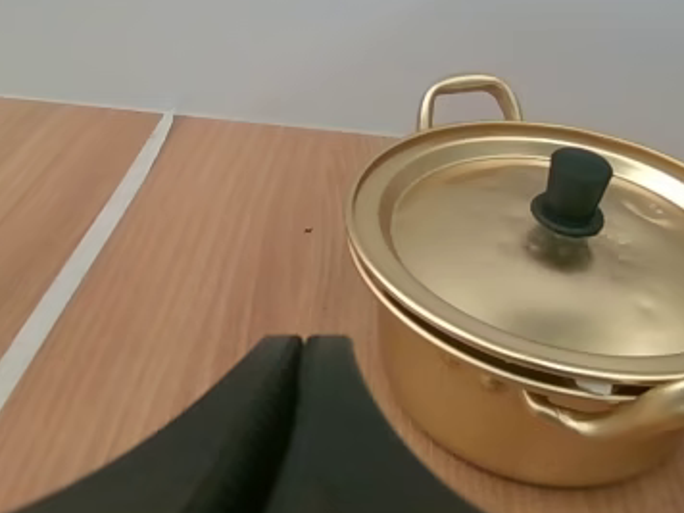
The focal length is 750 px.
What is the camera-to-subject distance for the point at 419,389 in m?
0.274

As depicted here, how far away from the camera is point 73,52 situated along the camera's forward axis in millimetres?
481

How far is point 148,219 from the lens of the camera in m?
0.404

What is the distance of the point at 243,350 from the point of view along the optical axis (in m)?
0.329

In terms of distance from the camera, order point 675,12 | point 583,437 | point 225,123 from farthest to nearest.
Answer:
point 225,123 → point 675,12 → point 583,437

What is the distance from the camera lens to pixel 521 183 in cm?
31.2

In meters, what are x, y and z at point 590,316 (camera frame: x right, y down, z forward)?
(0.082, 0.019, 0.246)

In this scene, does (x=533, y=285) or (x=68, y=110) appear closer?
(x=533, y=285)

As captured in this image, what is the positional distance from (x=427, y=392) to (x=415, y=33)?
0.846ft

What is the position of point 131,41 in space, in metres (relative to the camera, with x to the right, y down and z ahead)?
(-0.134, -0.137, 0.472)

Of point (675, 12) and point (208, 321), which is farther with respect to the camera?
point (675, 12)

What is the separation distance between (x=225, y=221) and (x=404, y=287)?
17.7cm

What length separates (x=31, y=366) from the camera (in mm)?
317

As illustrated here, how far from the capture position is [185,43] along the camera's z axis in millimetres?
469

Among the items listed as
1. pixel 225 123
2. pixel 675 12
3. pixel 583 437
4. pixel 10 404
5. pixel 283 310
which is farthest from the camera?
pixel 225 123

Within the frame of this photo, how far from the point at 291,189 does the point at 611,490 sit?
0.778 ft

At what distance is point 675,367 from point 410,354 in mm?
87

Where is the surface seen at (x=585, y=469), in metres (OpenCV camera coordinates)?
(0.084, 0.073, 0.264)

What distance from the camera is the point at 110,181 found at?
432 mm

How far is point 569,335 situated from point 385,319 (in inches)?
2.75

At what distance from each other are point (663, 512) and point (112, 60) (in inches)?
15.79

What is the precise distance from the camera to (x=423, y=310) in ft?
0.798

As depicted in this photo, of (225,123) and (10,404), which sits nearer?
(10,404)
